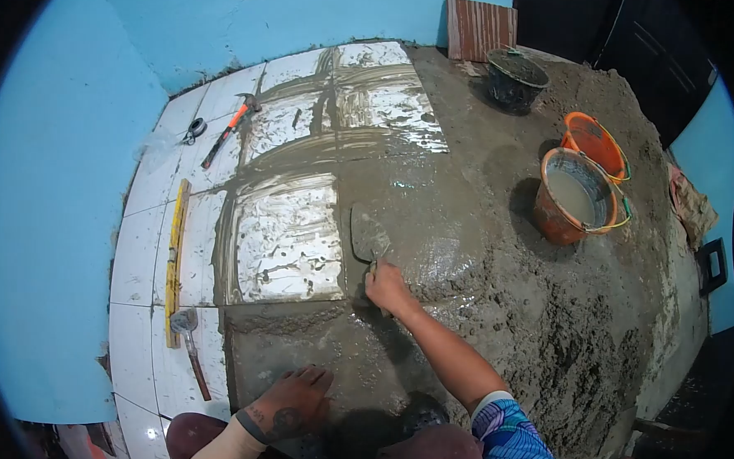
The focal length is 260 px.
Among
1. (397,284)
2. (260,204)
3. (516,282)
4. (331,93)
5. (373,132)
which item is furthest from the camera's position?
(331,93)

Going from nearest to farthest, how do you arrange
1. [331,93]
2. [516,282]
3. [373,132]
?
[516,282] < [373,132] < [331,93]

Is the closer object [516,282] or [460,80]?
[516,282]

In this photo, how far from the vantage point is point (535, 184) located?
0.724 metres

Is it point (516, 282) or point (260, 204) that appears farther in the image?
point (260, 204)

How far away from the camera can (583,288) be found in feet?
1.902

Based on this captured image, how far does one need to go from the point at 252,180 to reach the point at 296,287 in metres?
0.389

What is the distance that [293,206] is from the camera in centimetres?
71.0

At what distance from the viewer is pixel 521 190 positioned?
72.8cm

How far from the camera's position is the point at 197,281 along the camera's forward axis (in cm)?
64.8

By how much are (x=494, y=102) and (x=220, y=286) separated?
123.4 cm

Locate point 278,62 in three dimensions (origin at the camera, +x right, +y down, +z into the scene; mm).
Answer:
(-451, -868, 1059)

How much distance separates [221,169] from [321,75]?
58.4 cm

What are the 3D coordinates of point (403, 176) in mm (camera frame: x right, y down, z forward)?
(107, -153, 723)

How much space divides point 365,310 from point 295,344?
210mm

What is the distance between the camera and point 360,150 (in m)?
0.772

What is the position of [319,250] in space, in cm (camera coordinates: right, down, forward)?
(-12.5, 5.3, 65.8)

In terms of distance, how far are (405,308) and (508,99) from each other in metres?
0.895

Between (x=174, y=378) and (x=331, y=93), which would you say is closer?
(x=174, y=378)

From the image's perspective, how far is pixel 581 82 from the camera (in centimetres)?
73.8

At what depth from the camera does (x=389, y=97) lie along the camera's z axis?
33.86 inches

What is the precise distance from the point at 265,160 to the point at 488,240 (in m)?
0.735

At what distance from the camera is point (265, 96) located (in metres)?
0.944
